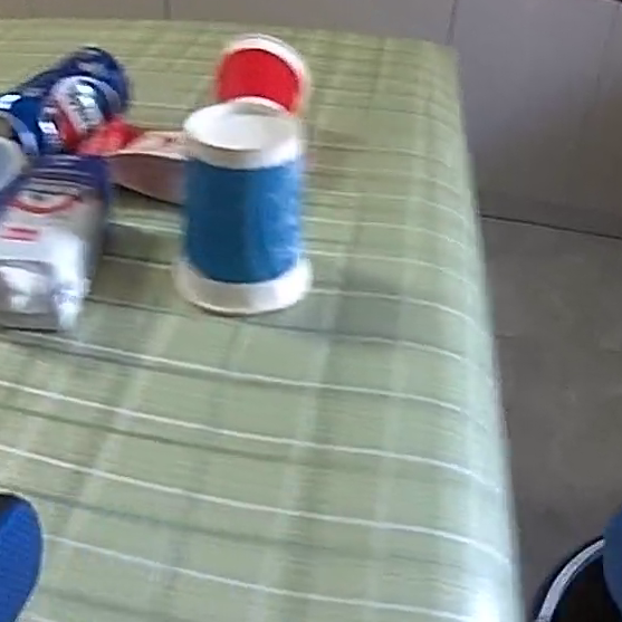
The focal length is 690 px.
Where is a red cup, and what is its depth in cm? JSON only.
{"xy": [264, 74], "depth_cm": 42.9}
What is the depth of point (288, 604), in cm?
21.8
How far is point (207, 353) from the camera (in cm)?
31.0
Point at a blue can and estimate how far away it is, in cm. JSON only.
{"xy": [68, 99], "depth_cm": 40.5}
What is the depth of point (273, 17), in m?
1.688
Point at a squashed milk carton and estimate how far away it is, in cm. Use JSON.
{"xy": [40, 256], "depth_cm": 29.2}
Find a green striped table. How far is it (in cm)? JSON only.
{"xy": [225, 552], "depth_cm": 23.3}
